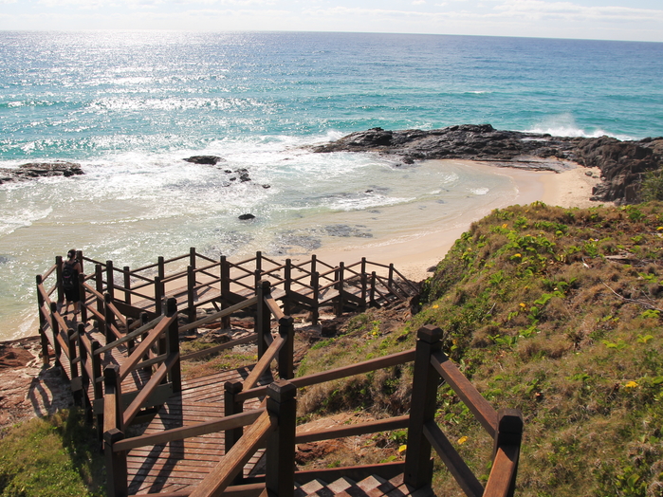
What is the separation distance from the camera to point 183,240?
79.1 feet

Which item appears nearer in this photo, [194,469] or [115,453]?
[115,453]

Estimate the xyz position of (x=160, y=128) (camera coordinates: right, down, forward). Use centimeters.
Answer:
(-1638, -1149, 5271)

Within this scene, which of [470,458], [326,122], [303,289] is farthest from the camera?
[326,122]

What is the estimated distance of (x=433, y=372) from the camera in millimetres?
3881

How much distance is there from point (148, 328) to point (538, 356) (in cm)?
490

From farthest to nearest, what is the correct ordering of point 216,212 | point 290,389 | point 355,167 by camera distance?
point 355,167 > point 216,212 > point 290,389

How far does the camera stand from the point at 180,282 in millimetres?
17193

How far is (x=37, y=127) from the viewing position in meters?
49.8

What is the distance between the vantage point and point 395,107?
66374 mm

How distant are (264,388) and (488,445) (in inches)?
94.3

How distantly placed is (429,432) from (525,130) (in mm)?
56979

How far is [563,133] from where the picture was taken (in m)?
54.9

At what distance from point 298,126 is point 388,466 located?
173 feet

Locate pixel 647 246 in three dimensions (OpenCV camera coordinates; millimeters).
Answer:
(5208, -38, 9614)

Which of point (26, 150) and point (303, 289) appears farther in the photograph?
point (26, 150)

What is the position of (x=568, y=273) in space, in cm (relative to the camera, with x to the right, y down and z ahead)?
(363, 39, 885)

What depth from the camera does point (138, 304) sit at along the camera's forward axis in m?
14.5

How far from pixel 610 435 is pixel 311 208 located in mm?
24939

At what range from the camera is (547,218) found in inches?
478

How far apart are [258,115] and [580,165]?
111ft

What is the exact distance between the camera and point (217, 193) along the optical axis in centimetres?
3204

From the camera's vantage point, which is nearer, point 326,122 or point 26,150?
point 26,150
